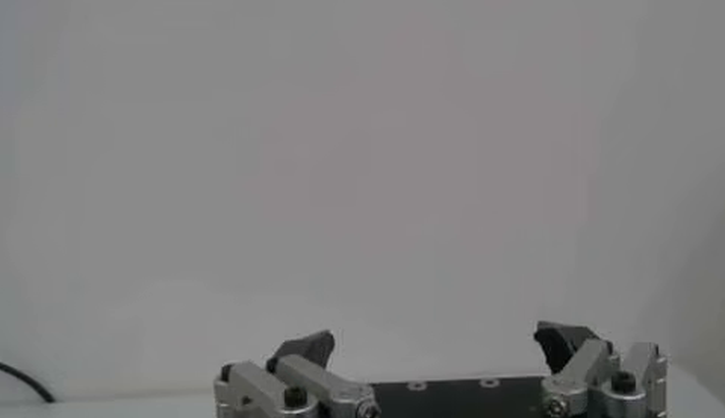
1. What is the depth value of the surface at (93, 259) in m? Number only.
0.575
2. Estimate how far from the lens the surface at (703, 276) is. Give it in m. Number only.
0.503
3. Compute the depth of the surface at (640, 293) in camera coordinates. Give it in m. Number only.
0.515
